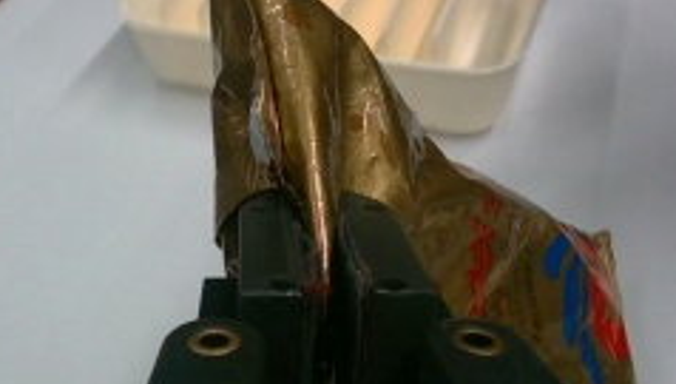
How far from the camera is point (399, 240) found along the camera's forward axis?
88 mm

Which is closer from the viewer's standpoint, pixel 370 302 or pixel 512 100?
pixel 370 302

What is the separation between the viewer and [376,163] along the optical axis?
4.30 inches

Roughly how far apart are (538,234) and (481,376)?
0.105 meters

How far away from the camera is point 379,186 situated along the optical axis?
110 mm

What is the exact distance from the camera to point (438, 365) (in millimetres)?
67

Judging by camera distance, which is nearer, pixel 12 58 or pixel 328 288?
pixel 328 288

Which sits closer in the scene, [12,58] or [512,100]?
[512,100]

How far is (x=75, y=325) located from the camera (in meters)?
0.274

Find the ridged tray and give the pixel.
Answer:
(447, 55)

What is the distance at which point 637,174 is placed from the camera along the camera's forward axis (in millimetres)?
319

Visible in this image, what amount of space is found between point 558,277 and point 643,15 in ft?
0.955

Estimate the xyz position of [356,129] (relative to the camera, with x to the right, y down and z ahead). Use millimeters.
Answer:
(3, -10, 106)

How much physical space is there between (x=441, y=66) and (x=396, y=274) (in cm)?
23.3

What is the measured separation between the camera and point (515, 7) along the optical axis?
38.7 centimetres

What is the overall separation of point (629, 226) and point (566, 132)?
0.208 feet

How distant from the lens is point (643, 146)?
331 millimetres

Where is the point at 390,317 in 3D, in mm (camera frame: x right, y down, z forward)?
(6, 15, 75)
